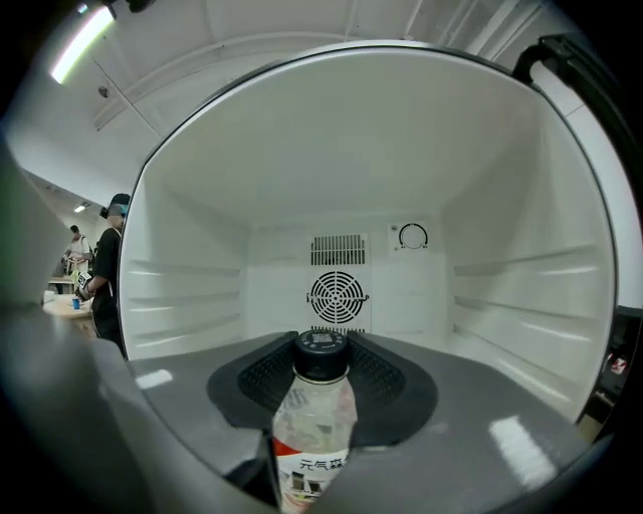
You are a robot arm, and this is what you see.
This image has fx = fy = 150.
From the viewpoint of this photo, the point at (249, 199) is 0.19 metres away.
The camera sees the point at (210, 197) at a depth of 0.17 metres.
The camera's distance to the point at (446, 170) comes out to 0.11 metres.
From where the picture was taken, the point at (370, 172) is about 0.14 metres away.
